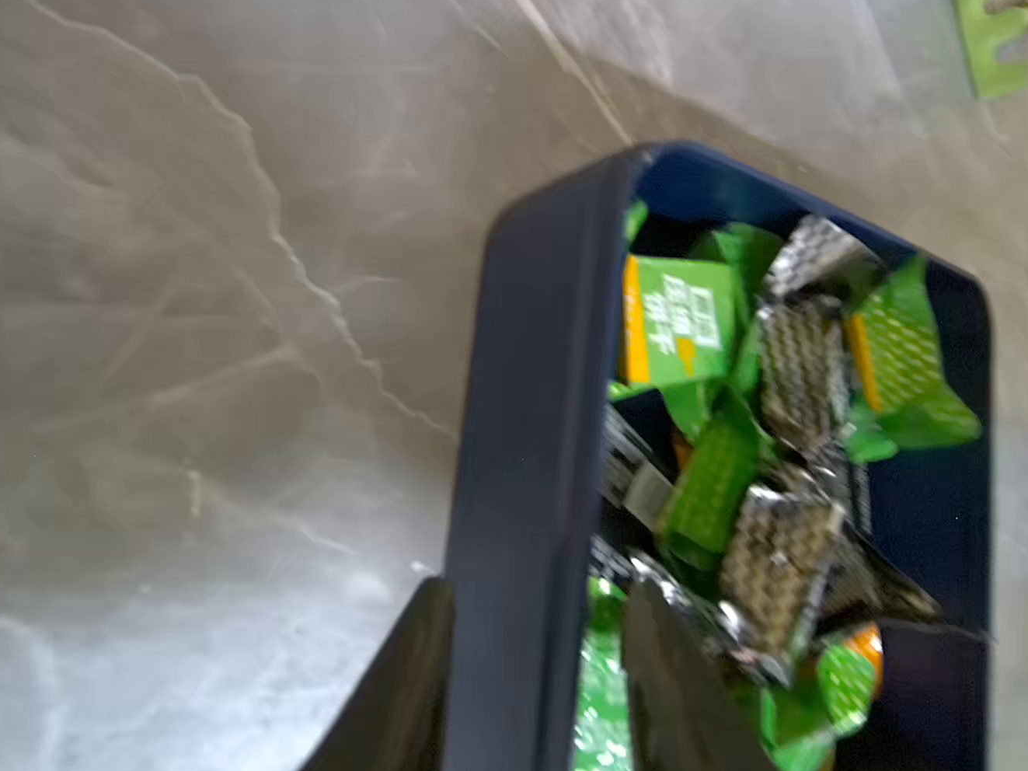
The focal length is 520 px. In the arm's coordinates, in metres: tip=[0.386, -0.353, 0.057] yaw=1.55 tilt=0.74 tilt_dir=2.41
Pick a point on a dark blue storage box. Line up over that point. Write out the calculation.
Dark blue storage box: at (524, 518)
Where the gripper would land: (429, 523)
Error right in the picture ≈ 0.007 m
Error up in the picture ≈ 0.010 m
Picture right, in the arm's axes = (cos(yaw), sin(yaw)) = (cos(1.55), sin(1.55)) = (0.021, 1.000)
Picture up, in the arm's axes = (-sin(yaw), cos(yaw)) = (-1.000, 0.021)
Move = error right × picture right + error up × picture up = 0.007 × (0.021, 1.000) + 0.010 × (-1.000, 0.021) = (-0.010, 0.007) m
Goal = tip + move = (0.386, -0.353) + (-0.010, 0.007) = (0.376, -0.346) m
Length of the move = √((-0.010)² + 0.007²) = 0.012 m
Already lined up (within 0.02 m)? 0.012 < 0.02, so yes
